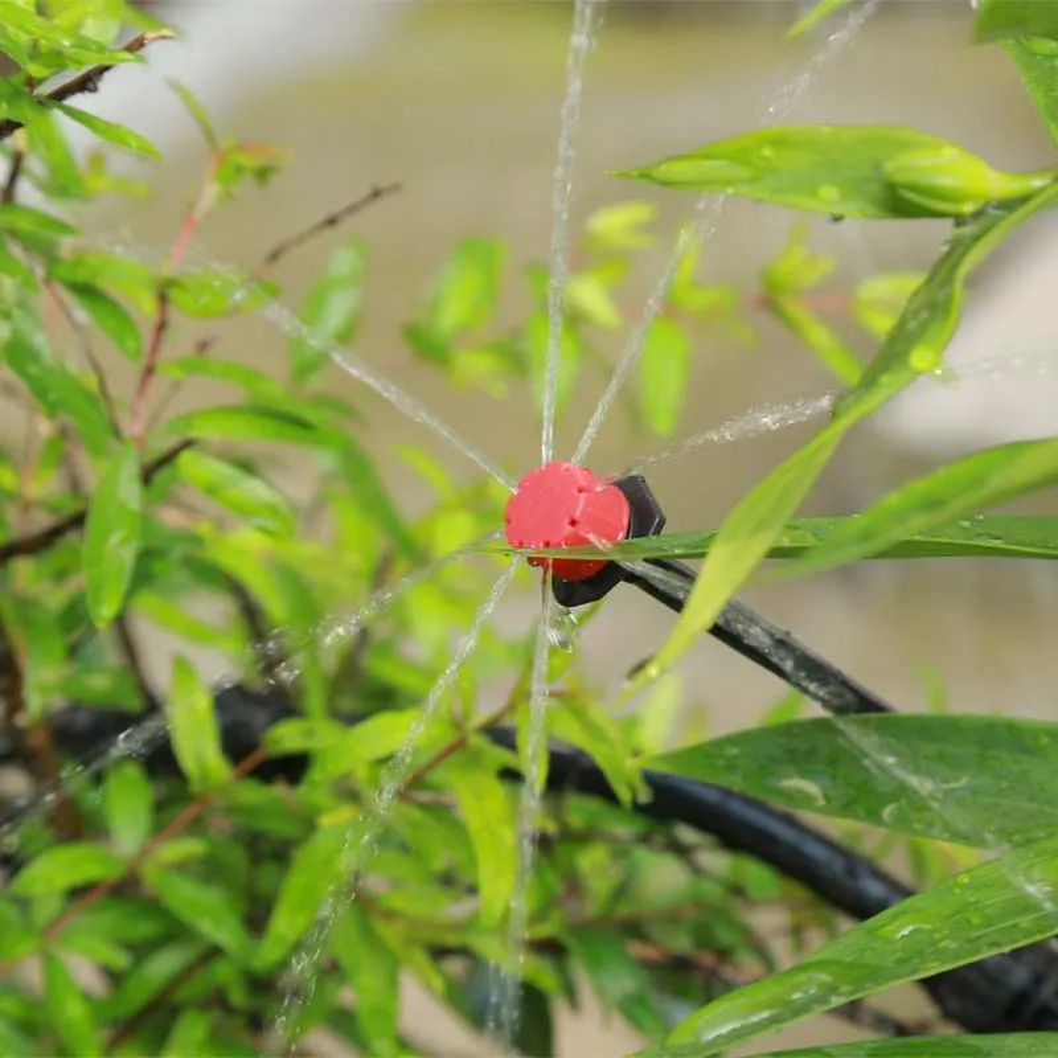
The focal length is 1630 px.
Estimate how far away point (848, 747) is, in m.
0.234
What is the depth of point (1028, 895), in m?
0.196
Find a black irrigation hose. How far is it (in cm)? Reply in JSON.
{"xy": [766, 646], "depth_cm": 21.5}
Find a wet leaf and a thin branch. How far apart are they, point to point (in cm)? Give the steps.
Wet leaf: at (113, 537), depth ~ 25.8 cm
Thin branch: at (322, 228), depth ~ 28.6 cm
Offset in the image plane ~ 6.2 cm
Depth offset = 28.6 - 25.8 = 2.8 cm
Distance = sqrt(offset in the image plane**2 + depth offset**2) = sqrt(6.2**2 + 2.8**2) = 6.8 cm
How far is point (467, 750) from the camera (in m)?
0.267
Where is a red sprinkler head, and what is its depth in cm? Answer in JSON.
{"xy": [566, 516], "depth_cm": 19.9}
